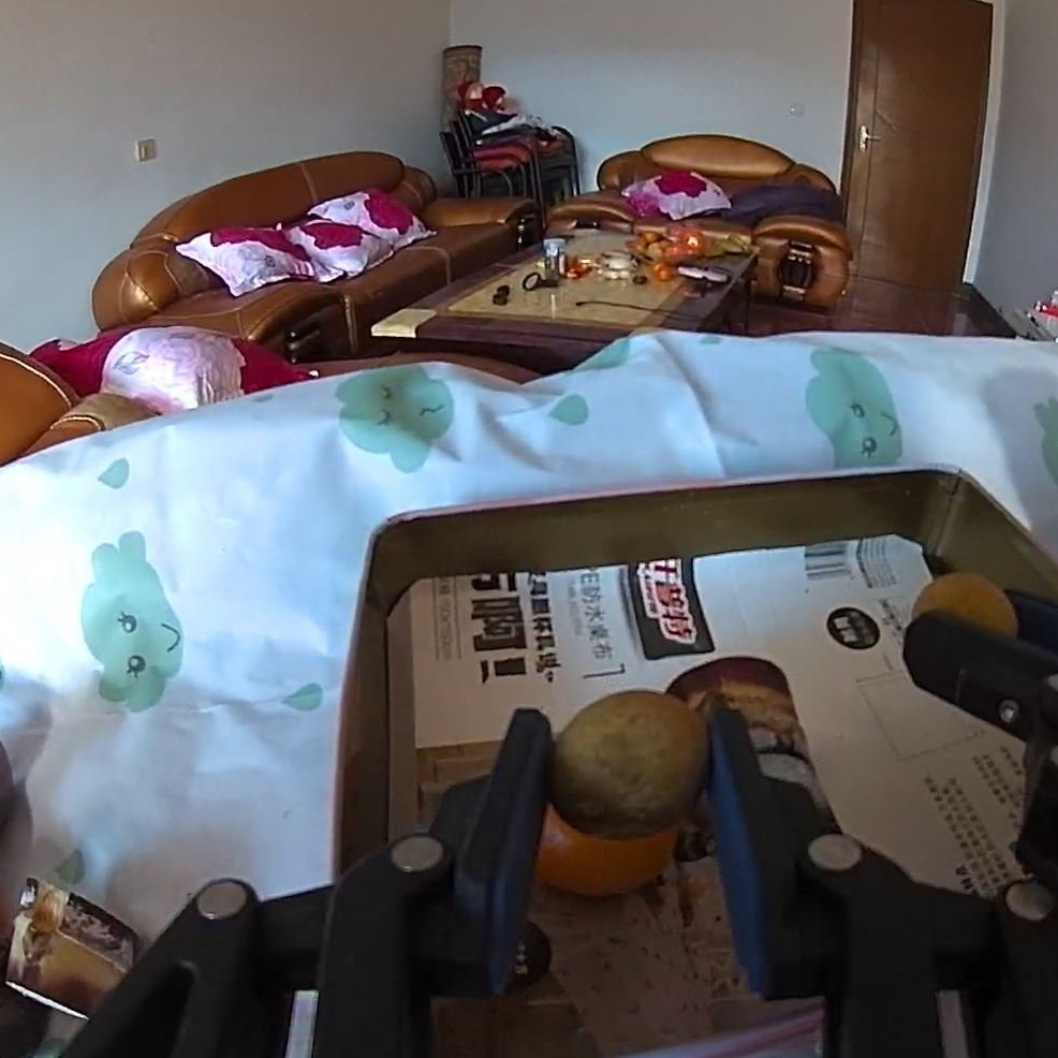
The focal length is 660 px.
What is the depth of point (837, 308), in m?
3.235
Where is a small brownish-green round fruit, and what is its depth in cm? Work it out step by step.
Pixel: (630, 758)
Edge pixels: (628, 691), (628, 838)
Apparent span = 838 - 691 = 147 px
Physical span ≈ 2.5 cm
Depth = focal length * physical span / apparent span = 660 * 2.5 / 147 = 11.2 cm
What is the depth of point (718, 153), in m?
3.244
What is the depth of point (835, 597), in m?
0.223
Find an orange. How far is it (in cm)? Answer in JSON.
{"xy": [582, 864], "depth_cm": 12.7}
